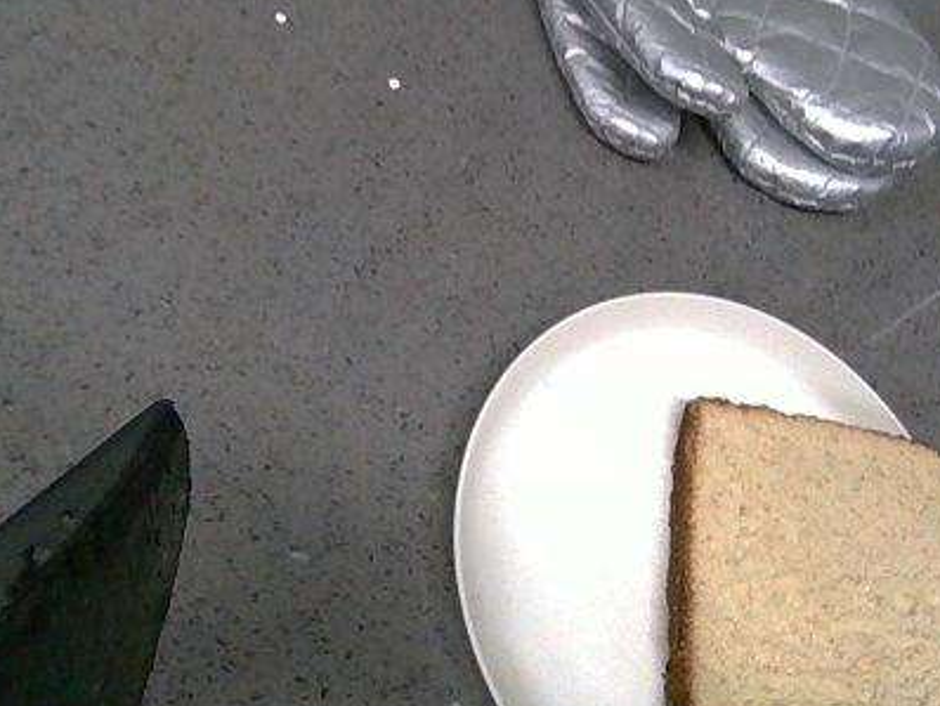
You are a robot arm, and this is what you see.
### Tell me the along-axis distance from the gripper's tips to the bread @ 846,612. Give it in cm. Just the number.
12.8

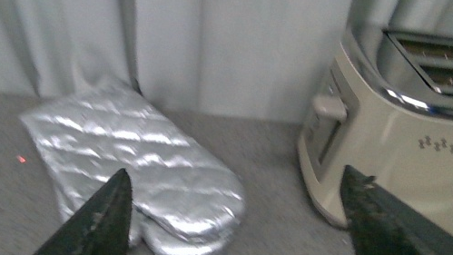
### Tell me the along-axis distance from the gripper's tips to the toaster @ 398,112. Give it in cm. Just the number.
18.5

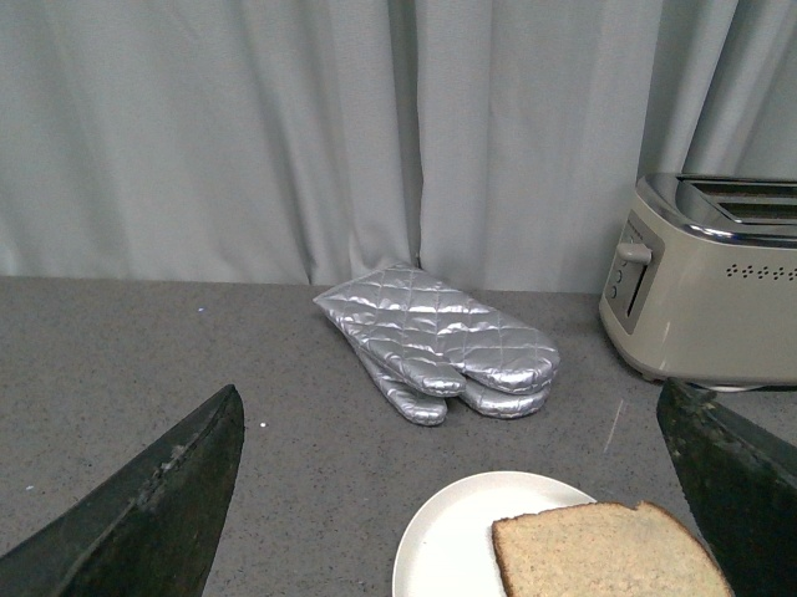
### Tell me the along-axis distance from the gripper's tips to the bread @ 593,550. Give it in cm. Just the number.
14.2

